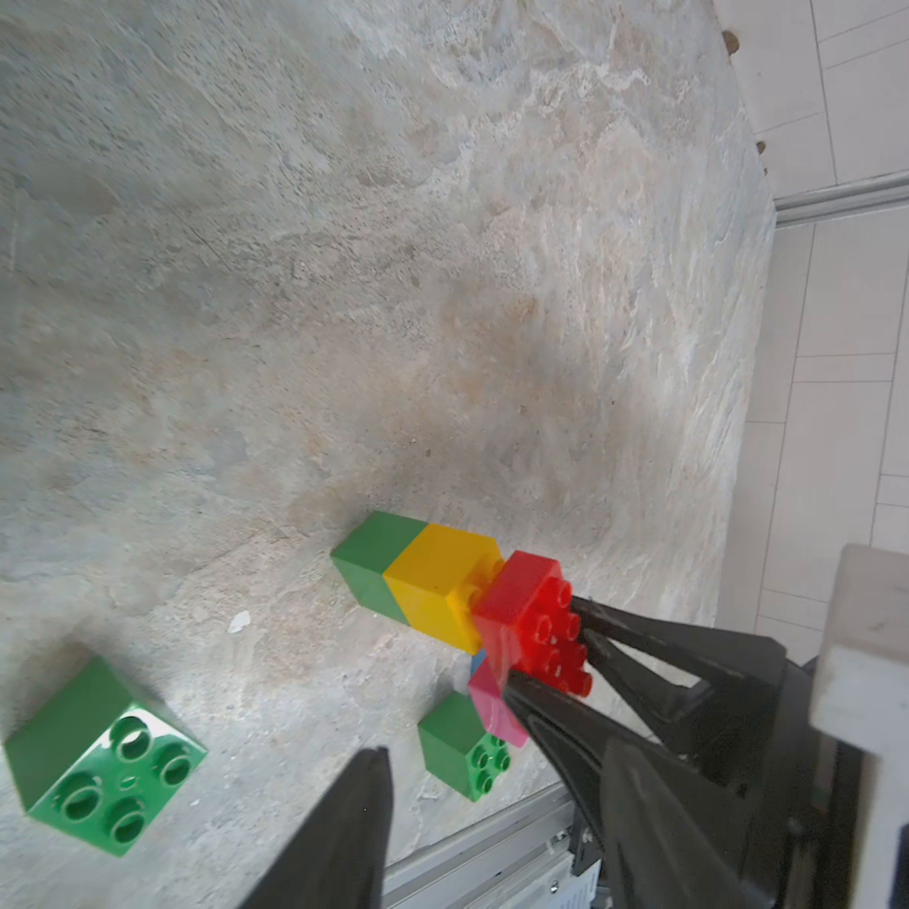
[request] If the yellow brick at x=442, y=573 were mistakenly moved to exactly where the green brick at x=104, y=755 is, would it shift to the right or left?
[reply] left
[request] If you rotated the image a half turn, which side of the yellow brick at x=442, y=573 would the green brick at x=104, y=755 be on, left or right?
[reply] right
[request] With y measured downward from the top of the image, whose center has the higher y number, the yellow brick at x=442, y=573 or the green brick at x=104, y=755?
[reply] the green brick
